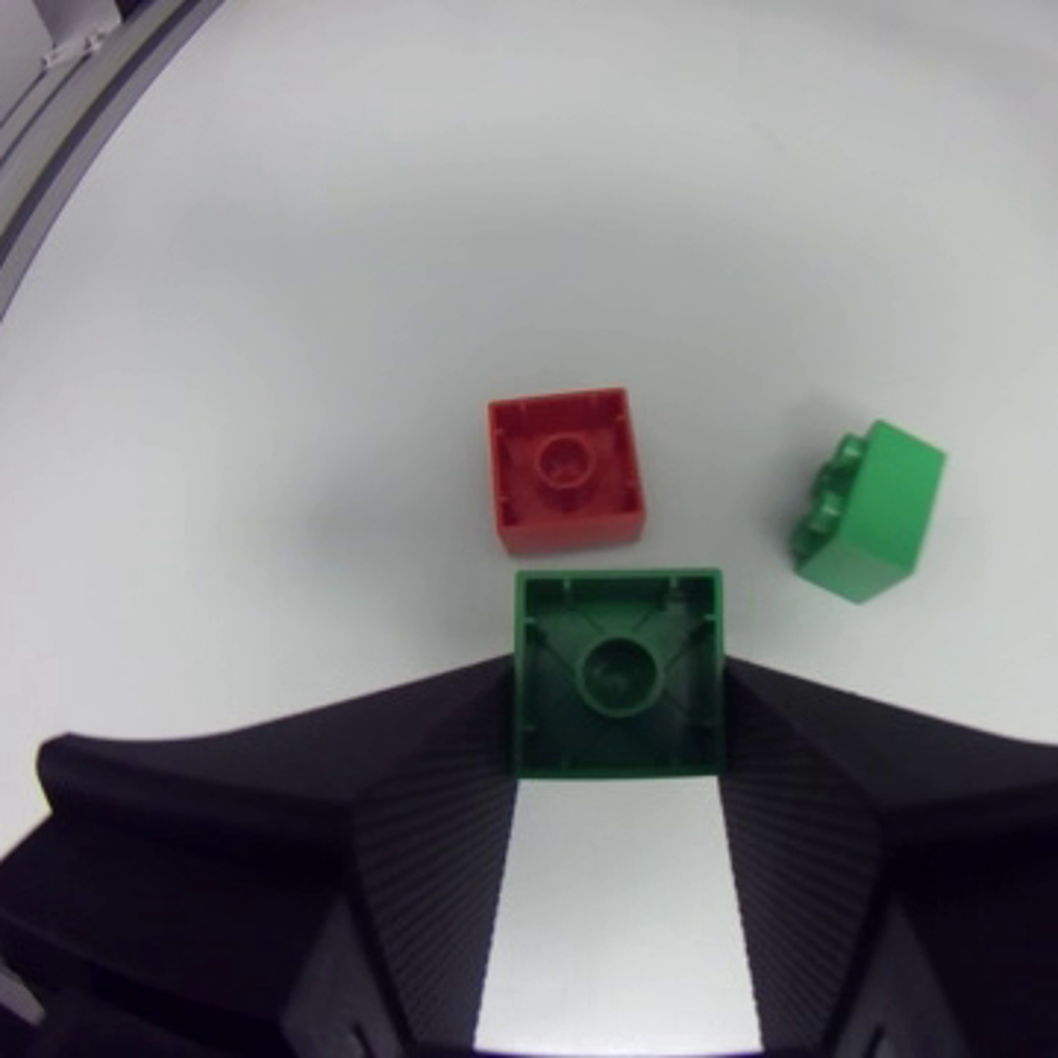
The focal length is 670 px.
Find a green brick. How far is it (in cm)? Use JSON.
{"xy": [618, 603], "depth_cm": 10.5}
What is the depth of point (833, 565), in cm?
14.4
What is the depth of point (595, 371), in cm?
17.8
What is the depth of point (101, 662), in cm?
13.9
